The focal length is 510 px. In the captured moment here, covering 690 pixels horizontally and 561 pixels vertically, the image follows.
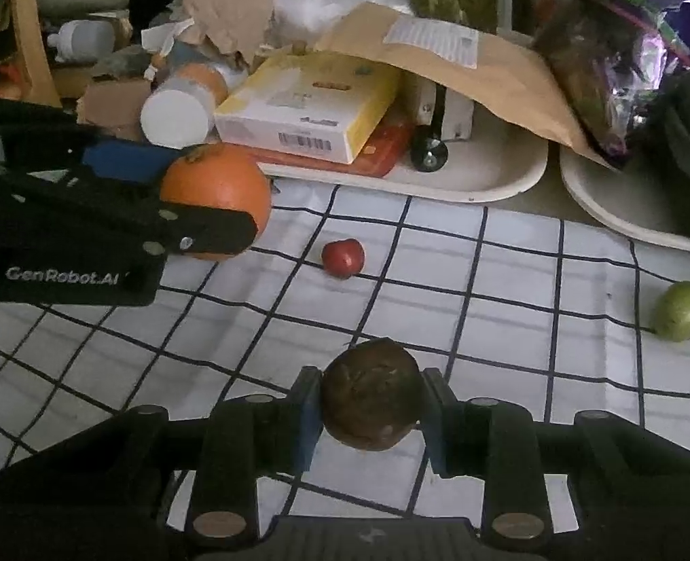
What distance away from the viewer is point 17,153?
17.2 cm

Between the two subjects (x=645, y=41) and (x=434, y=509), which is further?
(x=645, y=41)

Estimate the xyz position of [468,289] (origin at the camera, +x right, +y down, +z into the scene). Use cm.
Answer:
(6.3, 0.5, 25.4)

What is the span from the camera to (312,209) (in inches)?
12.13

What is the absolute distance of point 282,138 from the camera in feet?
1.09

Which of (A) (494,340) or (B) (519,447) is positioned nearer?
(B) (519,447)

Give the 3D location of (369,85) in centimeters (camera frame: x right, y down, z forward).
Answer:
(1.6, -13.6, 33.7)

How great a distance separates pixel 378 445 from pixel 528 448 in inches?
2.48

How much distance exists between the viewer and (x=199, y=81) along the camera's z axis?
13.35 inches

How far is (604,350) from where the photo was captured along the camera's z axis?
21.8cm

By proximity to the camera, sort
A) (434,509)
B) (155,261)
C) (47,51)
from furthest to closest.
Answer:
(47,51) > (434,509) > (155,261)

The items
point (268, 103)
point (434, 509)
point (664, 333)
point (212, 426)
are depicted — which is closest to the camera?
point (212, 426)

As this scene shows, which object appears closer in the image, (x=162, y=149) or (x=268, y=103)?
(x=162, y=149)

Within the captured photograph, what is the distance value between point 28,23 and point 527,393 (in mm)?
856

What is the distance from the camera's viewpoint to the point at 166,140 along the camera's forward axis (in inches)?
13.49

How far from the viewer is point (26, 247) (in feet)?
0.39

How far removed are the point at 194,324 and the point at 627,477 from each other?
22.6cm

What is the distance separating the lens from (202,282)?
274 millimetres

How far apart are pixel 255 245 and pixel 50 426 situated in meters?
0.15

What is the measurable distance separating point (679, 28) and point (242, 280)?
0.30 meters

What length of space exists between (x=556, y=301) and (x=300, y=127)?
19.2cm

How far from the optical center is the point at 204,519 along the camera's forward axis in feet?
0.19

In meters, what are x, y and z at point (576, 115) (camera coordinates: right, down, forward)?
(0.150, -0.106, 0.293)
